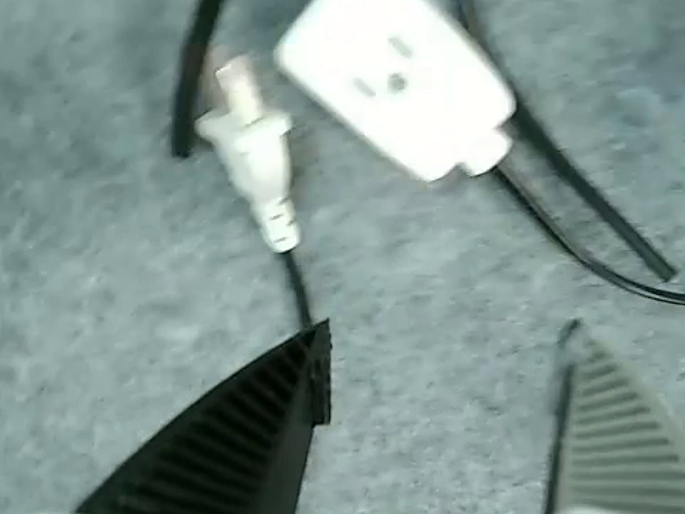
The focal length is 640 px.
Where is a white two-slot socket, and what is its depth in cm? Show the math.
Location: (372, 50)
Edges: (358, 131), (454, 23)
Apparent size = sqrt((454 - 358)^2 + (131 - 23)^2) = 144 px
True size ≈ 3.1 cm
Distance from the camera = focal length * true size / apparent size = 640 * 3.1 / 144 = 13.8 cm
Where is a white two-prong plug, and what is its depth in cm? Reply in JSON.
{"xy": [246, 131], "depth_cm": 15.7}
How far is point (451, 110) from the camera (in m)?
0.145
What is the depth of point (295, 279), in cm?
18.9
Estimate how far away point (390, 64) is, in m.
0.139
